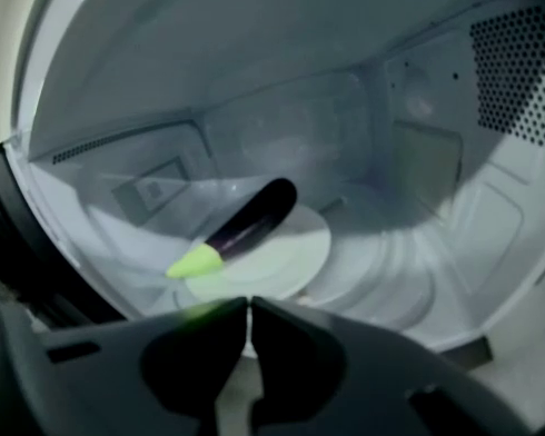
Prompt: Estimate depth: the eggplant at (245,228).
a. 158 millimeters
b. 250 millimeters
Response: a.

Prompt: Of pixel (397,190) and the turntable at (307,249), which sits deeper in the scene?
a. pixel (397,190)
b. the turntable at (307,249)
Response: a.

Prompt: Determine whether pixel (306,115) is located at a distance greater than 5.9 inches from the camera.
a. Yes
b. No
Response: a.

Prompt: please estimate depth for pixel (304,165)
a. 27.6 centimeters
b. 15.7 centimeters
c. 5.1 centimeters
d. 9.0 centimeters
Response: a.

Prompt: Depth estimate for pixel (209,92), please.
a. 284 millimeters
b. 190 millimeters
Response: b.

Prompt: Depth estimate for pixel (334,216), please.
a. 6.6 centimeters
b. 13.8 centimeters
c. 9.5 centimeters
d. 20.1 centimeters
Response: d.

